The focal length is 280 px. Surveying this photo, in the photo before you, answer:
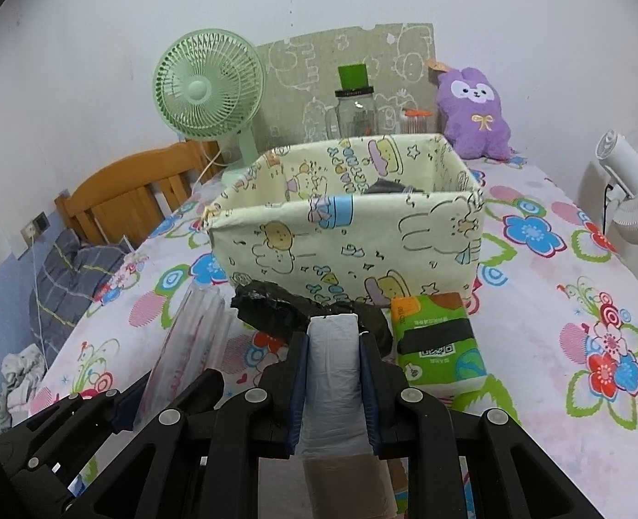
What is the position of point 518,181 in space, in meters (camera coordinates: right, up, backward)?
(0.311, 0.127, -0.351)

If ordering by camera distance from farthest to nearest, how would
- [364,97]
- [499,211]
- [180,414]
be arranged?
[364,97] → [499,211] → [180,414]

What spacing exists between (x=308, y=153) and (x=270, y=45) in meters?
0.437

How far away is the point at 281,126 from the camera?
627 millimetres

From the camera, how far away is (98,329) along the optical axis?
0.272 m

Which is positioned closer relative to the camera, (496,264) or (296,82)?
(496,264)

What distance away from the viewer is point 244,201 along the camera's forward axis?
0.794 ft

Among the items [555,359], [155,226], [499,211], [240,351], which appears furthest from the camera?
[155,226]

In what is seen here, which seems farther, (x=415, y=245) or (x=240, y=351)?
(x=240, y=351)

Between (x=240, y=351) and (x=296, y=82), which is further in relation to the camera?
(x=296, y=82)

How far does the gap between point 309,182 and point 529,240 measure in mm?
256

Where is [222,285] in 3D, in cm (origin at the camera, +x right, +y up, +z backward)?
(-10.2, -2.7, -28.6)

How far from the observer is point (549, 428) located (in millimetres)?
106

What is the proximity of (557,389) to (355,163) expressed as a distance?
27.9 centimetres

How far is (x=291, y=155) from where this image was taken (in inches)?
11.80

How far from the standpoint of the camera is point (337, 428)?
8.9cm

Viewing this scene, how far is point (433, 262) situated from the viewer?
175 millimetres

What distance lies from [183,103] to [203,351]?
441 millimetres

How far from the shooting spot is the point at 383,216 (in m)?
0.162

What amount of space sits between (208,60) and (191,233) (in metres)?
0.288

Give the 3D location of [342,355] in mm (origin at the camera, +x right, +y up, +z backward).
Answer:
(9, -37, -106)

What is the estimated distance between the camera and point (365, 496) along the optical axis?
7.7 cm

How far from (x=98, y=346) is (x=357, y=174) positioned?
36.2cm
